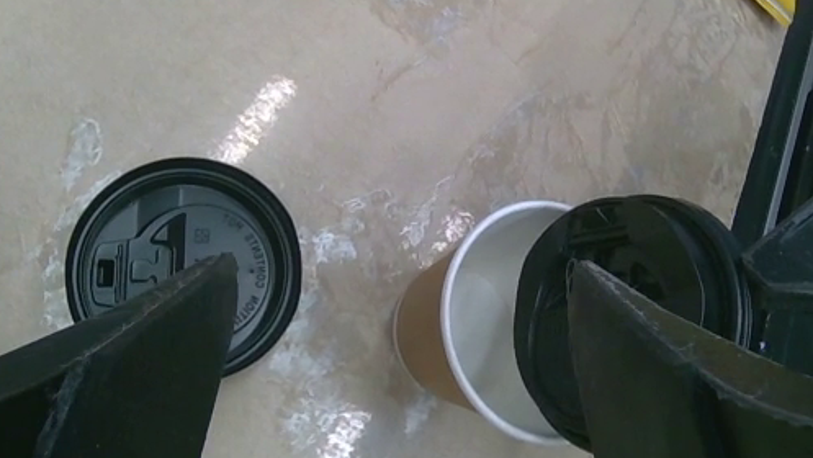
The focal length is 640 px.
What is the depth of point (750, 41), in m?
0.47
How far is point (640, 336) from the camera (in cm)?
10.0
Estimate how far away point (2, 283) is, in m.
0.25
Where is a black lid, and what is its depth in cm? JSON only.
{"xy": [179, 213], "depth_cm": 27.2}
